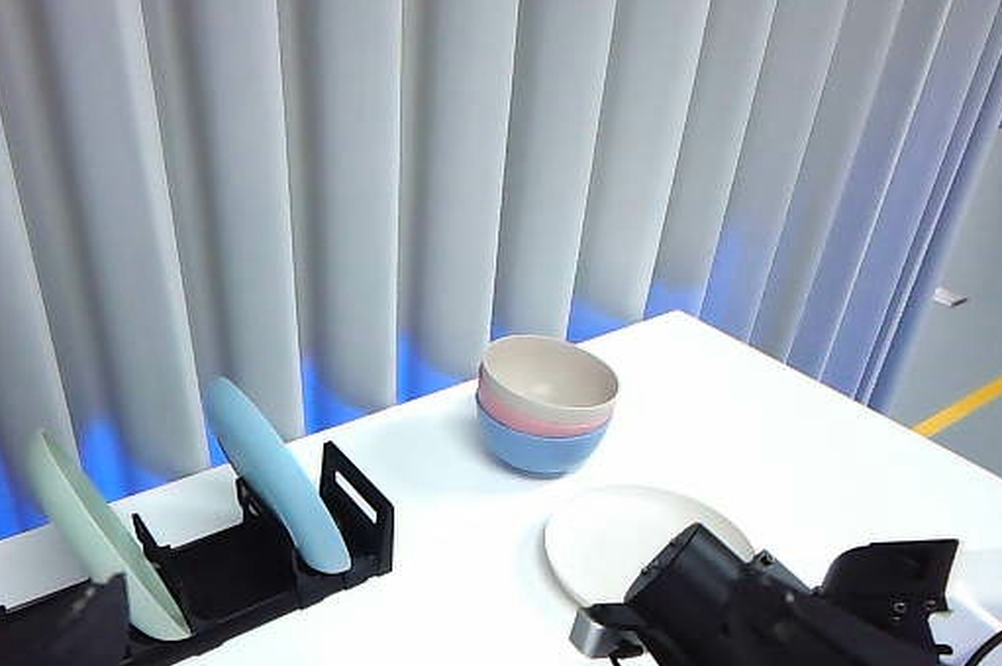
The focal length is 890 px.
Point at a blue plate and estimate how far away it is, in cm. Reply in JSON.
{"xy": [257, 457], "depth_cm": 70.6}
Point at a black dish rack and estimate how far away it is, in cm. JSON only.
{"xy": [232, 580], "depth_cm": 79.6}
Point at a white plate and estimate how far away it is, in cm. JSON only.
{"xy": [606, 535], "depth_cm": 90.3}
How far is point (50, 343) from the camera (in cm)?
80.6
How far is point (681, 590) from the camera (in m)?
0.487
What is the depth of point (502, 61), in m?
0.922
